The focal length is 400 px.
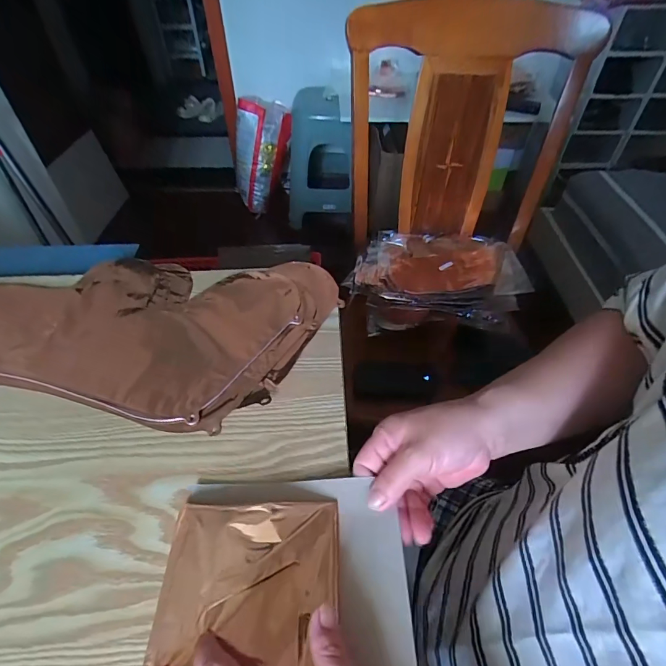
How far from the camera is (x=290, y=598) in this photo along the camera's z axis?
270mm

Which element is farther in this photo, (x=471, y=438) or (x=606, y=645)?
(x=471, y=438)

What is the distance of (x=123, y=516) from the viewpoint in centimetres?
31.4

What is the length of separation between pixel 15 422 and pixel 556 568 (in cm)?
45.9

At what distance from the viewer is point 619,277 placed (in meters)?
1.769

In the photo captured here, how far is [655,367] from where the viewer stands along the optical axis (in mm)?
280

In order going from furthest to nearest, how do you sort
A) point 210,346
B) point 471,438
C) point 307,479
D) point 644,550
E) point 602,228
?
point 602,228, point 210,346, point 307,479, point 471,438, point 644,550

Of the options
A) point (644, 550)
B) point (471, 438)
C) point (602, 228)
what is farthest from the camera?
point (602, 228)

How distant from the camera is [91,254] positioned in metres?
0.577

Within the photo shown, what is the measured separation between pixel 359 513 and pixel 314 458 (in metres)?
0.063

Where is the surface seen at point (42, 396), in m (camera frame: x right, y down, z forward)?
(-0.285, 0.063, 0.389)

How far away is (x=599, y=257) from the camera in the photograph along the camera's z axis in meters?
1.724

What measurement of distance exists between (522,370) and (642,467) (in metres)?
0.129

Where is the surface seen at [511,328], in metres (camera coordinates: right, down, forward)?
(0.350, -0.009, 0.776)

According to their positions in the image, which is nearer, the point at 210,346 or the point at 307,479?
the point at 307,479

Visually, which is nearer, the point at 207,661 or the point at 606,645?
the point at 606,645

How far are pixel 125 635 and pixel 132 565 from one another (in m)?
0.042

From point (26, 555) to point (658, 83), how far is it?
9.102 feet

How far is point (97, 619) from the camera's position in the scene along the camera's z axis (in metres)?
0.270

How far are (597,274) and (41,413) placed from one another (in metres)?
2.031

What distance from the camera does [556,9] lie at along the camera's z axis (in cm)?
72.5

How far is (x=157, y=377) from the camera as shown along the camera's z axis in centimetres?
39.9

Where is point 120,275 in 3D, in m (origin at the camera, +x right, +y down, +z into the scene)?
(-0.268, -0.072, 0.499)
